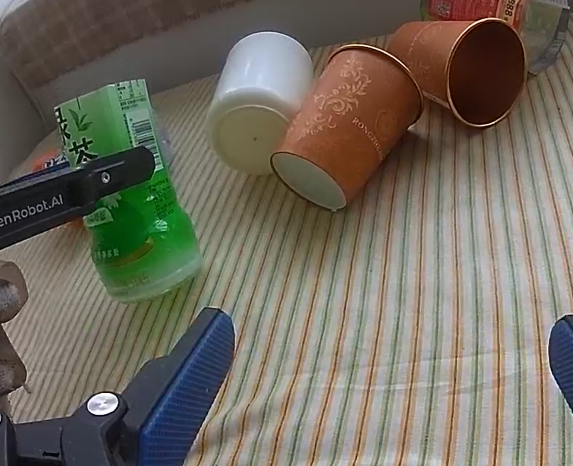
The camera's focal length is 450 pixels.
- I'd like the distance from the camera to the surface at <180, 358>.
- 4 inches
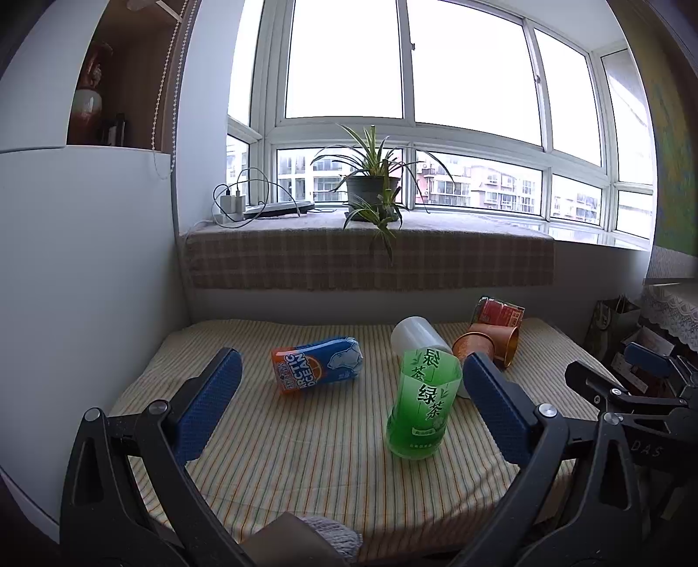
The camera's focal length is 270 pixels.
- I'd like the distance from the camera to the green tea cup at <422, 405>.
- 9 inches
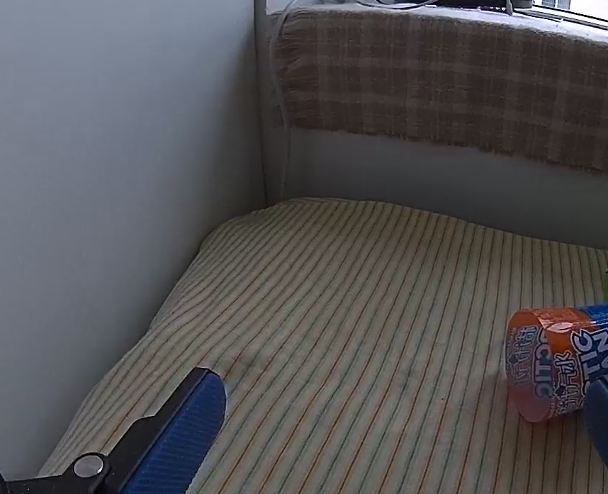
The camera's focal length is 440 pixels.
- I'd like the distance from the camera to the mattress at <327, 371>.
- 11 inches
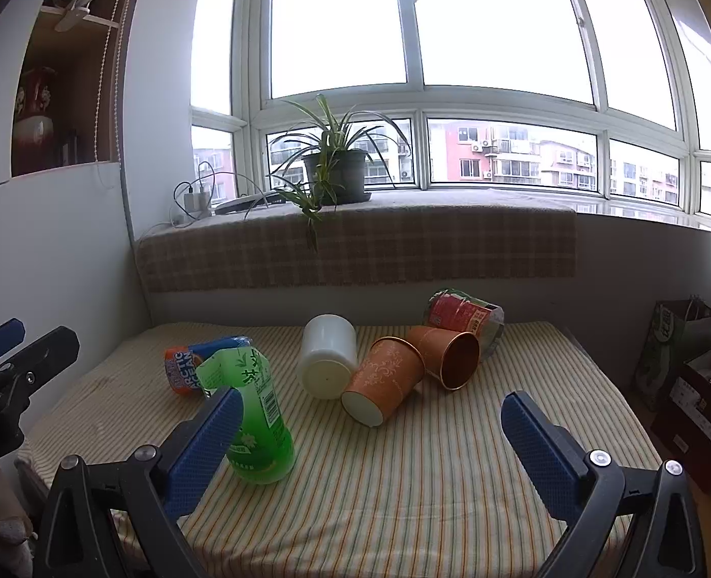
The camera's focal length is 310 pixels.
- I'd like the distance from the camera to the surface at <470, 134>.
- 45 inches
